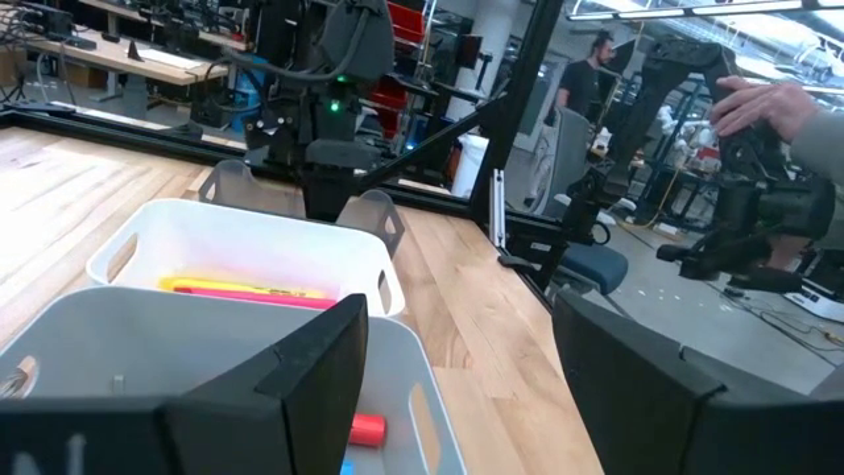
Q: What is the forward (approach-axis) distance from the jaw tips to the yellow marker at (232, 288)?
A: Approximately 24.7 cm
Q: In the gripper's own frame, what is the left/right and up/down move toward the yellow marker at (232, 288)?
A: 18.4 cm left, 11.4 cm down
